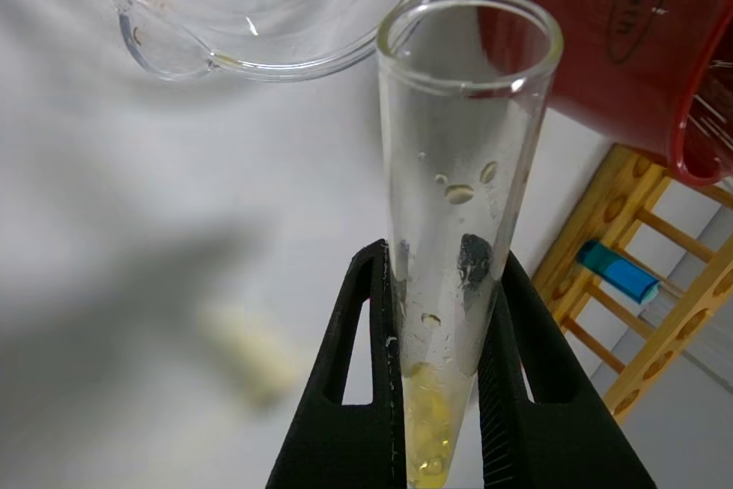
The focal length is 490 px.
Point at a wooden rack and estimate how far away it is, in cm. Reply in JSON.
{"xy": [629, 184], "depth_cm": 28.2}
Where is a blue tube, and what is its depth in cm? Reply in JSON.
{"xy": [599, 259], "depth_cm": 29.5}
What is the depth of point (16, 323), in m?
0.15
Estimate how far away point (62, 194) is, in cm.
13.9
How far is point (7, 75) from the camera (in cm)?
11.6
